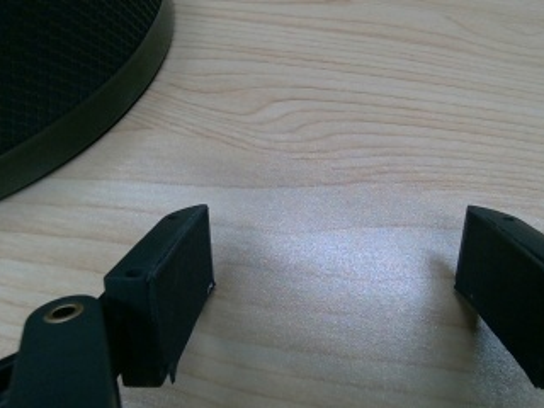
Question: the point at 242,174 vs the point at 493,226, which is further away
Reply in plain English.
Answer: Of the point at 242,174 and the point at 493,226, the one sitting further away is the point at 242,174.

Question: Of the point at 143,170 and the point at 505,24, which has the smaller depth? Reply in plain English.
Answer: Between the point at 143,170 and the point at 505,24, the lens is nearest to the point at 143,170.

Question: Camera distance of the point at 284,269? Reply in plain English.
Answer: From where the picture was taken, the point at 284,269 is about 10.8 centimetres away.

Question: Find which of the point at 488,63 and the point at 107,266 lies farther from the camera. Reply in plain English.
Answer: As for the point at 488,63 and the point at 107,266, the farther away is the point at 488,63.

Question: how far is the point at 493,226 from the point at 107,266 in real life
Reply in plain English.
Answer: From the point at 107,266 to the point at 493,226 it is 10.3 centimetres.

